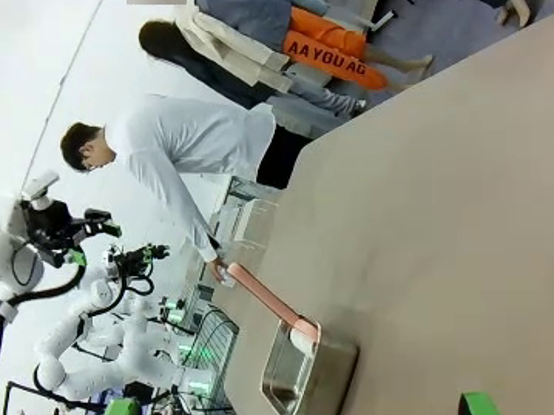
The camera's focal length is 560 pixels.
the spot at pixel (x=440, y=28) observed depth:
3.138 m
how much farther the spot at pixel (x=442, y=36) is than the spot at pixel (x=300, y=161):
1.785 m
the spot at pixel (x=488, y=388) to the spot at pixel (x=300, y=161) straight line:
0.927 m
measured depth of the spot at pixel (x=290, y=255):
1.066 m
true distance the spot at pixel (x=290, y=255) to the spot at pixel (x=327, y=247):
0.197 m
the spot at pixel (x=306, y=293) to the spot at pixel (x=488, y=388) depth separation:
0.510 m
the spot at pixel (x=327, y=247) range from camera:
0.878 m
